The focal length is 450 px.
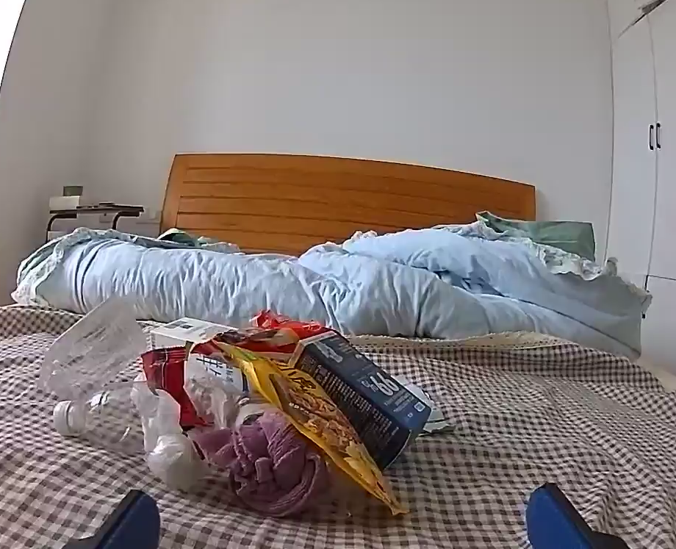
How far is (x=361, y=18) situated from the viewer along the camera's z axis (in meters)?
2.10

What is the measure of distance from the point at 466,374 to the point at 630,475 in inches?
14.46

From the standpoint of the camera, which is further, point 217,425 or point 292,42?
point 292,42

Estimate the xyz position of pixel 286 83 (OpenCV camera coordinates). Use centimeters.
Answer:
(-25.3, -97.4, 214.0)

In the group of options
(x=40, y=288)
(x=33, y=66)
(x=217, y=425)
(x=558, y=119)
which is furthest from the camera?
(x=558, y=119)

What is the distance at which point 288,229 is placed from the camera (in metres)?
2.09

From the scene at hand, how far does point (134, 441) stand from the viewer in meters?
0.36

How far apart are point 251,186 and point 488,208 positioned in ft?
3.65

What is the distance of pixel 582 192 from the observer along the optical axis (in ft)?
6.81

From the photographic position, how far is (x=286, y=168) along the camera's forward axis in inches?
82.86

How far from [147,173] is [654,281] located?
8.053 feet

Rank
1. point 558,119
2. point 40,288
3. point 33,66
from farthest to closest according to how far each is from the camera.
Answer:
point 558,119 > point 33,66 > point 40,288

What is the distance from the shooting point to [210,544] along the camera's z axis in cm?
22.5

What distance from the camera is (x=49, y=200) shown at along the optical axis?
5.977 feet

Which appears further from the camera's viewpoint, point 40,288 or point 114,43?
point 114,43

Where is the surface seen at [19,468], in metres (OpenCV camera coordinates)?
(-0.244, 0.132, 0.257)

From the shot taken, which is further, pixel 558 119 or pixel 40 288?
pixel 558 119

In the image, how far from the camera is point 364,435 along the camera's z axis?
380mm

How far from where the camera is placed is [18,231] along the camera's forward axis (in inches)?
67.04

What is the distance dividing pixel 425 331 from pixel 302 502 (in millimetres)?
559

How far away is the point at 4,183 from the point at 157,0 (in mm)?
1362

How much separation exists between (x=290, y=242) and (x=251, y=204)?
0.859ft

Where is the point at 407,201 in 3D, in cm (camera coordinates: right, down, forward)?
(31.7, -34.3, 207.6)
